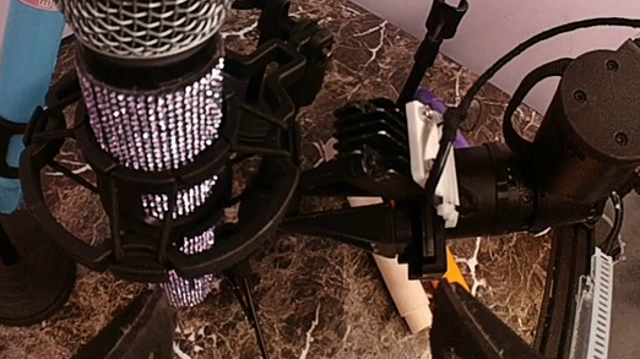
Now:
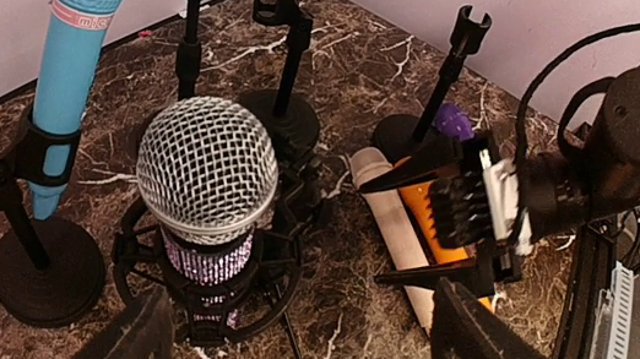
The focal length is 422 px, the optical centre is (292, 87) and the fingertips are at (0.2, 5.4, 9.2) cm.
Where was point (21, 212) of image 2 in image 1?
out of view
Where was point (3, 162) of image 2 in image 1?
out of view
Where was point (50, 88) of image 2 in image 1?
[11, 75]
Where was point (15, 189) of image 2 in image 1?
out of view
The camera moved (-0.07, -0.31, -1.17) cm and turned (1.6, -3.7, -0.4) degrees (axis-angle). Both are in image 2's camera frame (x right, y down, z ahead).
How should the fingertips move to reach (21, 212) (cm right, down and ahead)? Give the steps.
Same point in image 1: out of view, so can't triangulate
Estimated depth ~ 25.1 cm
Right of the camera ~ -19.5 cm
Down from the camera ~ 9.0 cm
Offset = (right, down, depth) - fingertips = (-19.5, 9.0, 25.1) - (0.2, 5.4, 9.2) = (-19.7, 3.6, 15.9) cm
Is that point where the fingertips would close? no
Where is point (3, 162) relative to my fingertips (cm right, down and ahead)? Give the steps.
Same point in image 1: out of view, so can't triangulate
Estimated depth ~ 22.2 cm
Right of the camera ~ -18.4 cm
Down from the camera ~ 4.8 cm
Offset = (right, down, depth) - fingertips = (-18.4, 4.8, 22.2) - (0.2, 5.4, 9.2) = (-18.6, -0.6, 13.0) cm
Is that point where the fingertips would close? no
